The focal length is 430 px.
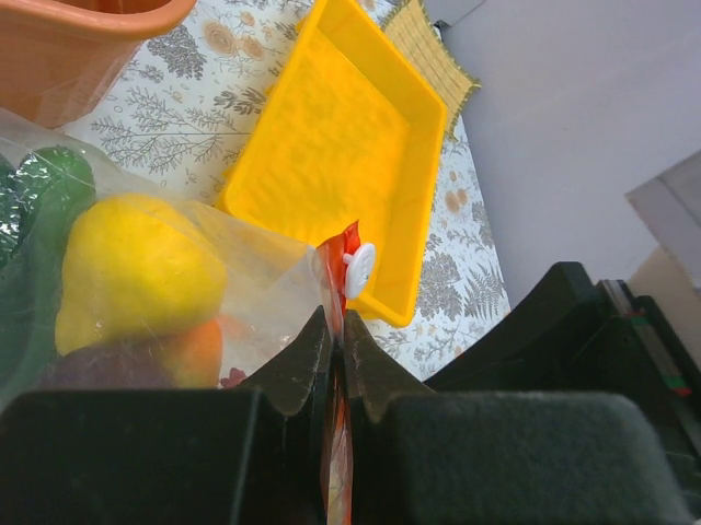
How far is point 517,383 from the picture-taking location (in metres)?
0.178

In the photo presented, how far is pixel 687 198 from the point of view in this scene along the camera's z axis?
0.356 ft

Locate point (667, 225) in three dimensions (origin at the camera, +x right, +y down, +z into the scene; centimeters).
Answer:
(8.3, -1.0, 10.9)

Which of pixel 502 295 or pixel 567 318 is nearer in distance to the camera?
pixel 567 318

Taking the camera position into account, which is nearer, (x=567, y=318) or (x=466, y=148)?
(x=567, y=318)

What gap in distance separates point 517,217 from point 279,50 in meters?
0.521

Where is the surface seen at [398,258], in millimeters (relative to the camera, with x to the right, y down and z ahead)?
(69, -10, 531)

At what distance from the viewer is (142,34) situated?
8.66 inches

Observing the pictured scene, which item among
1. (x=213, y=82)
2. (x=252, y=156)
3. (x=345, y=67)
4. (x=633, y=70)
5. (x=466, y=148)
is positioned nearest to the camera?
(x=252, y=156)

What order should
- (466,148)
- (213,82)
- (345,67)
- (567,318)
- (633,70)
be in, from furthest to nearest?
(466,148), (633,70), (345,67), (213,82), (567,318)

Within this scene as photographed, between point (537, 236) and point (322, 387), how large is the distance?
78.6 centimetres

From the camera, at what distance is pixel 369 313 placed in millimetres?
464

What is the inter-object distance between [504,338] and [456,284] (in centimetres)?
50.1

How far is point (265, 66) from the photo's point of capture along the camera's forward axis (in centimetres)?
49.9

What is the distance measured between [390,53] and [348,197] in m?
0.219

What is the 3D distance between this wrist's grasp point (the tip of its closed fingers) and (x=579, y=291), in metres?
0.088

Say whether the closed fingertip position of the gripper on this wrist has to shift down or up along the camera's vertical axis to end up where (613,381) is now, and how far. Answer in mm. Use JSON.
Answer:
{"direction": "down", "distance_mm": 21}

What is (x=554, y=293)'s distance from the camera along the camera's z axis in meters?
0.162

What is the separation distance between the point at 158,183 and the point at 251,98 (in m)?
0.159

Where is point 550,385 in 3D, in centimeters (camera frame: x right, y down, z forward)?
(8.5, 4.9, 17.5)

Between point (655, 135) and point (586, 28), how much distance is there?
0.214 metres

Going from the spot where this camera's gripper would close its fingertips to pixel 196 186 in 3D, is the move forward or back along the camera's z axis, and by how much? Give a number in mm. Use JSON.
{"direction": "forward", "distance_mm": 255}

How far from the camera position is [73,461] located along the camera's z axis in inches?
1.18

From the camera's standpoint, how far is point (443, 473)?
3.0cm

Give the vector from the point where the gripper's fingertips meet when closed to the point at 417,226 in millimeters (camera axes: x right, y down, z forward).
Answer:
(96, -67, 386)

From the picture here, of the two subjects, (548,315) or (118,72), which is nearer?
(548,315)

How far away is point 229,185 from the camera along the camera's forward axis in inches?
14.02
